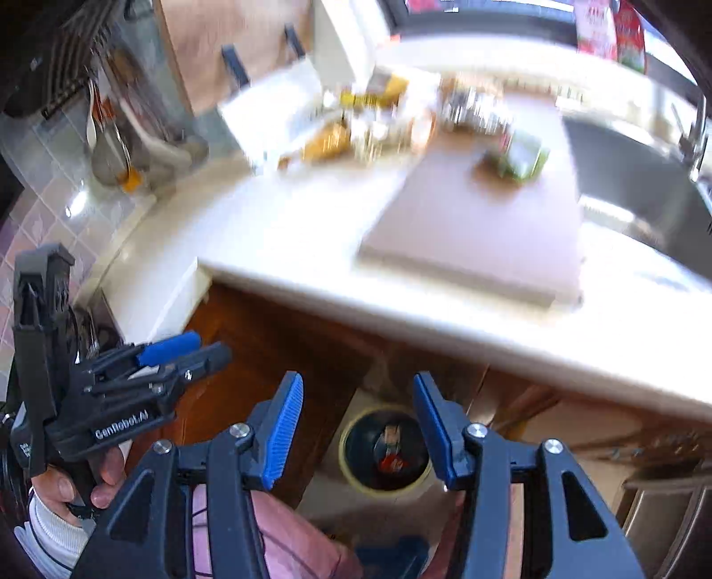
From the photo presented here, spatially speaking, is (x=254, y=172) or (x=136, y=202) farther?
(x=136, y=202)

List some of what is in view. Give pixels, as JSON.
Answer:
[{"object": "blue stool", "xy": [392, 557]}]

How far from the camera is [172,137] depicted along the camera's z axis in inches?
13.67

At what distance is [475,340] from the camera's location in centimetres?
15.1

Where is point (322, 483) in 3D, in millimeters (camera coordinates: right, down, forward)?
(-118, 609, 788)

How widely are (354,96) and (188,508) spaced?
16.79 inches

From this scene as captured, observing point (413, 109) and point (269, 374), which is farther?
point (269, 374)

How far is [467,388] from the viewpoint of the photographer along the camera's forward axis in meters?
0.256

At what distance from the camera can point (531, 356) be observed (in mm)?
133

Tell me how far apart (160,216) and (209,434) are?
0.509 m

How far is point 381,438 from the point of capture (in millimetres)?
804

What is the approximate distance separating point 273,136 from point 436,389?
1.554 ft

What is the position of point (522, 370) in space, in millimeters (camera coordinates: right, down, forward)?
(107, 41, 149)

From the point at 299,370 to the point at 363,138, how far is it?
486 mm

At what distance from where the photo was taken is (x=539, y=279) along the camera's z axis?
0.463ft

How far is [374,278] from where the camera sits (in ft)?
0.639

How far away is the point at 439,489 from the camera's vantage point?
67.7 cm

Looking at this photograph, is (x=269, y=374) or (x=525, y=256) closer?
(x=525, y=256)
